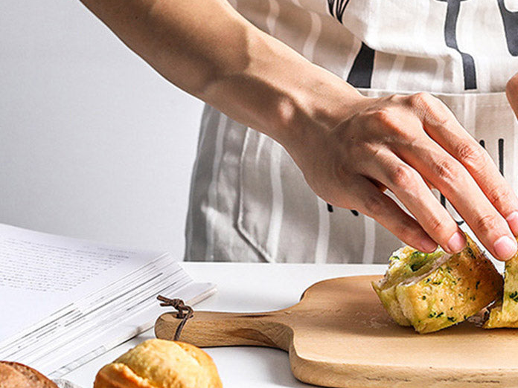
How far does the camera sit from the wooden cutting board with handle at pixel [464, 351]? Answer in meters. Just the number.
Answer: 1.161
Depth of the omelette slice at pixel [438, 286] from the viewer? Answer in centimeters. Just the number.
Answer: 118.8
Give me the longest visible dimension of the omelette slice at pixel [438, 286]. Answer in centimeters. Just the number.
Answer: 9.0
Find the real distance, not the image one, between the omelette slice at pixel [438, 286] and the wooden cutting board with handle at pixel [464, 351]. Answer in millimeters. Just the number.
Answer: 54
